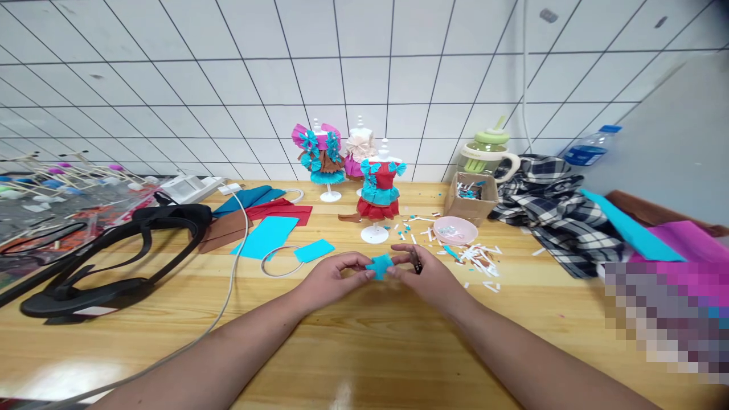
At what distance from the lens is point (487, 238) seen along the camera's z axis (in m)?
0.40

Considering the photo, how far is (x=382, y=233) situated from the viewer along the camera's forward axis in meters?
0.40

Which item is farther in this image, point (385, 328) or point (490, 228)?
point (490, 228)

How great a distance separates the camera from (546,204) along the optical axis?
0.35 metres

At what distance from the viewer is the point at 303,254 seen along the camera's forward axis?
35.2 cm

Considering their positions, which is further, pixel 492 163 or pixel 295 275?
pixel 492 163

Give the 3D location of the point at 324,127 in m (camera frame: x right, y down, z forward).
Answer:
(-0.104, -0.241, 0.402)

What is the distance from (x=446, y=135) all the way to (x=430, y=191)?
208mm

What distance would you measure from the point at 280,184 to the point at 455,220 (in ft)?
1.84

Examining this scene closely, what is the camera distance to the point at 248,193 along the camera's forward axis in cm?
53.2

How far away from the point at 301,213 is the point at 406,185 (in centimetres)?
35.4

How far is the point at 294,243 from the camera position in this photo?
1.266 ft

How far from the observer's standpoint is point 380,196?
275 mm

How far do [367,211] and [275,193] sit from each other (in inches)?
14.83

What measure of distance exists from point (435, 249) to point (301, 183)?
1.647ft

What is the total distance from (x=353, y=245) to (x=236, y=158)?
536 mm

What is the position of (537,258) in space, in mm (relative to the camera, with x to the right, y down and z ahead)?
(328, 132, 350)

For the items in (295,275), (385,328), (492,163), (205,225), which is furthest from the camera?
(492,163)

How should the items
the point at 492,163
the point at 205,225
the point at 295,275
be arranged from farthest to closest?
1. the point at 492,163
2. the point at 205,225
3. the point at 295,275

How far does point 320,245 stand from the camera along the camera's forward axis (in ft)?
1.24

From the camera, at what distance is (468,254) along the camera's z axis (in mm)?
358

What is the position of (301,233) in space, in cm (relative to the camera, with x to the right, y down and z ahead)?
(-16.2, 8.0, 41.2)
